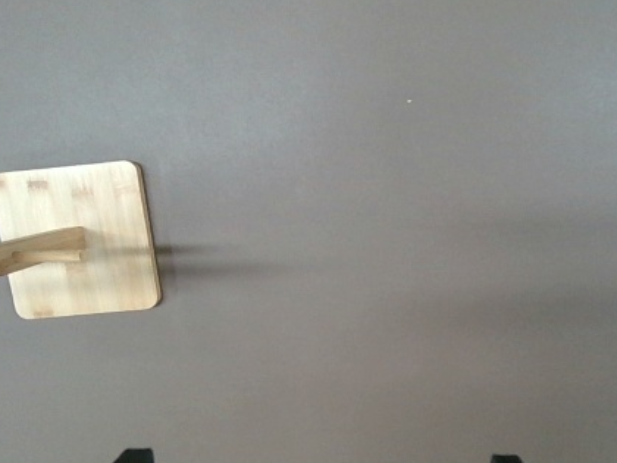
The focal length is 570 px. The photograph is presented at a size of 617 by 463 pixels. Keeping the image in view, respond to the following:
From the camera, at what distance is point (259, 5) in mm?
596

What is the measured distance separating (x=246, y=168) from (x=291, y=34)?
0.144 meters

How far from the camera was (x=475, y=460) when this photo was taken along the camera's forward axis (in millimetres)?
632

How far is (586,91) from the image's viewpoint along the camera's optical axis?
1.881 ft

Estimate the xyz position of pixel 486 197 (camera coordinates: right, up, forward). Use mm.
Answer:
(190, 36, 596)

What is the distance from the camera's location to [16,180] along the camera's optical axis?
630 millimetres

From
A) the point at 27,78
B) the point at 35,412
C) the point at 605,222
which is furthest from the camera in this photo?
the point at 35,412

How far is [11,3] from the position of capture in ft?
2.035

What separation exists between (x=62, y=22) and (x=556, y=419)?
26.89 inches

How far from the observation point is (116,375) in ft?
2.164

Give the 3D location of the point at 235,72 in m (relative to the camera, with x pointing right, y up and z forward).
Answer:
(-0.073, 0.162, 0.606)

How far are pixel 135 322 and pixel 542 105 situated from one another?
499 millimetres

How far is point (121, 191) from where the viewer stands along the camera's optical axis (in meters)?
0.621

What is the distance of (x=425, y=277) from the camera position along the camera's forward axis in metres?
0.612

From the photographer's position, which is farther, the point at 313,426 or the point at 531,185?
the point at 313,426

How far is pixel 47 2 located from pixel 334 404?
1.707 feet

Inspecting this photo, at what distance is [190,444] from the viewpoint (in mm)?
662

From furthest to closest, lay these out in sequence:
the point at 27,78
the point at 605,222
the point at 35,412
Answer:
1. the point at 35,412
2. the point at 27,78
3. the point at 605,222

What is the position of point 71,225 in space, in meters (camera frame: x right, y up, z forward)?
(-0.252, 0.005, 0.631)

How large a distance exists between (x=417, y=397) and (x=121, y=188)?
0.396m

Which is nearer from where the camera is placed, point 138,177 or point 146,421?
point 138,177

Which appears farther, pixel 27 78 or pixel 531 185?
pixel 27 78

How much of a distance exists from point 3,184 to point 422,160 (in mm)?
443
